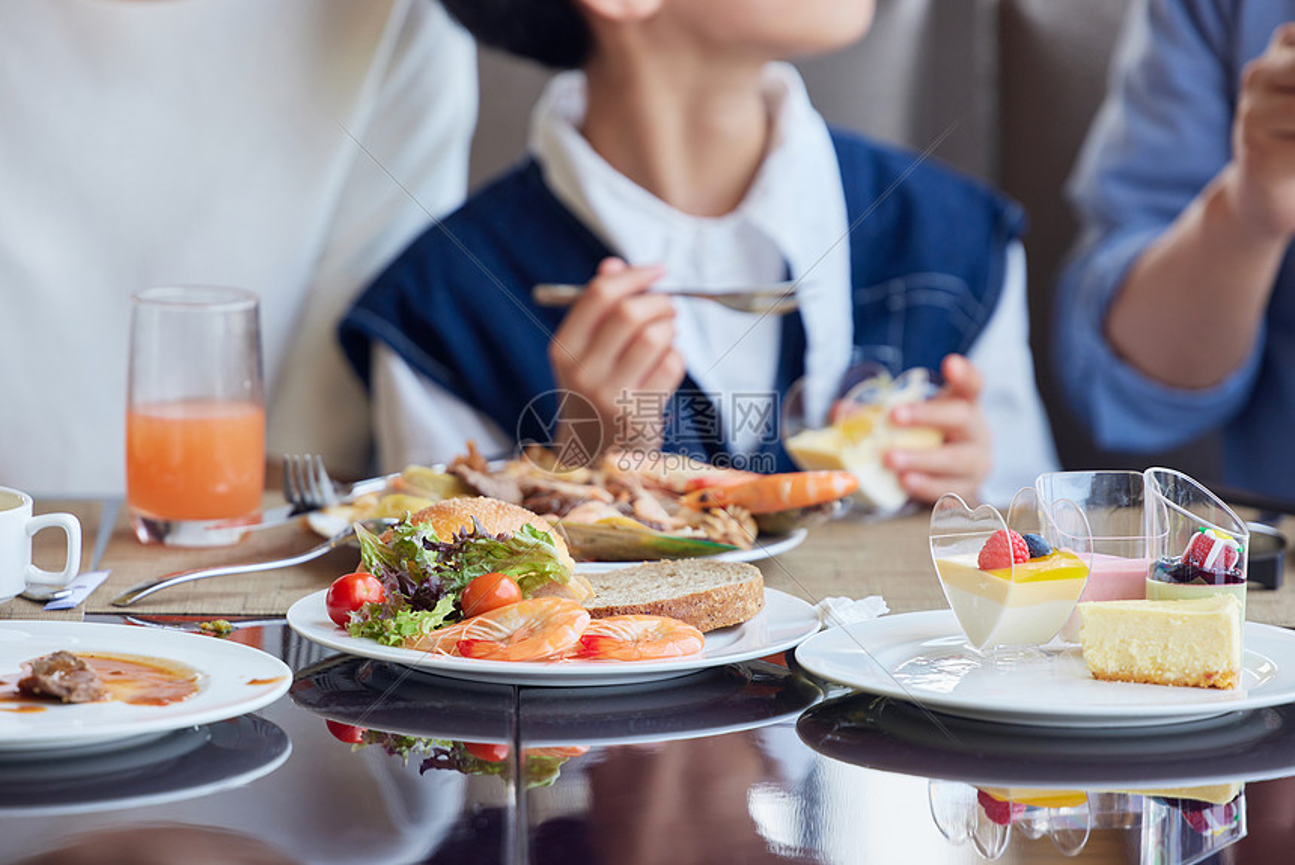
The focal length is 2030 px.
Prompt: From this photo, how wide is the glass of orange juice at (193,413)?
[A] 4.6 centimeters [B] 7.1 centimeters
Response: B

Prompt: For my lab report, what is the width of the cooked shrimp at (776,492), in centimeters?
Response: 1.8 centimeters

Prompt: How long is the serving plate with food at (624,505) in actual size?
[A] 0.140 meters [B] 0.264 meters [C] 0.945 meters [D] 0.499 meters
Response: B

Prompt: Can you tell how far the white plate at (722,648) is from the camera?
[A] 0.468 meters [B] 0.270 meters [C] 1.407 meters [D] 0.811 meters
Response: D

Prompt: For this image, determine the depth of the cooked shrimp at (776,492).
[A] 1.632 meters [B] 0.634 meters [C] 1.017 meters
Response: C

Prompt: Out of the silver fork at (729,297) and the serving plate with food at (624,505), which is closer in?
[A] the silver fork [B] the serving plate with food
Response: B

